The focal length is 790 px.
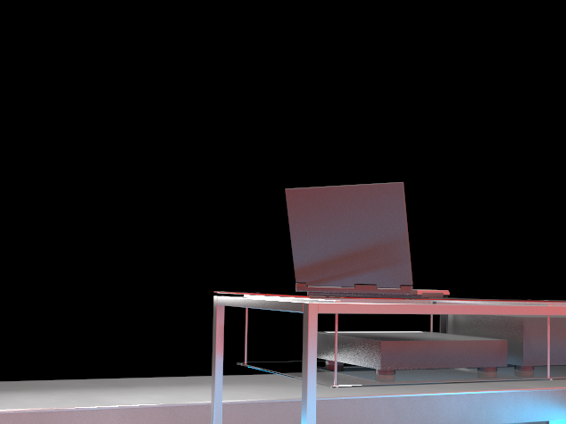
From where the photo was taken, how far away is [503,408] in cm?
370

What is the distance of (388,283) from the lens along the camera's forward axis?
205 centimetres

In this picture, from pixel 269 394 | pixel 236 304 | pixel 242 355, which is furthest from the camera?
pixel 242 355

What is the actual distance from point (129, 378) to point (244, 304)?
172 cm

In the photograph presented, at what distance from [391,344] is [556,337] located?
0.59 m

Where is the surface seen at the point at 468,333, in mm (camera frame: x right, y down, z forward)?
(583, 385, 2549)

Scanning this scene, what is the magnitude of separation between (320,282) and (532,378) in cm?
63

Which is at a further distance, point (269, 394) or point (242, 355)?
point (242, 355)

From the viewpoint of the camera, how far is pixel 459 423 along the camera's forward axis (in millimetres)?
3574

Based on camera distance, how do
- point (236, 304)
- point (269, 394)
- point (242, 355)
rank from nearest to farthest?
1. point (236, 304)
2. point (269, 394)
3. point (242, 355)

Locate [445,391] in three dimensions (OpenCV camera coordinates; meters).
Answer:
(0.73, 0.81, 3.61)

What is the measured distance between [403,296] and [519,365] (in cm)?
50

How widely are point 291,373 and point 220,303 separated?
316mm

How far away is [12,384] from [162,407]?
829mm

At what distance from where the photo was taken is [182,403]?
2966mm

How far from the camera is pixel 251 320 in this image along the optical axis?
13.1ft

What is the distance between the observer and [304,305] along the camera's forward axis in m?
1.85

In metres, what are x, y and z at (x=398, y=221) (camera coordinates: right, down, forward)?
(0.29, 0.03, 2.01)

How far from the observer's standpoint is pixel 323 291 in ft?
7.06

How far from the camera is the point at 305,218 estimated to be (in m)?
2.15

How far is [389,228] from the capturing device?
6.65 ft

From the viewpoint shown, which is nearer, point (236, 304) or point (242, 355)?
point (236, 304)
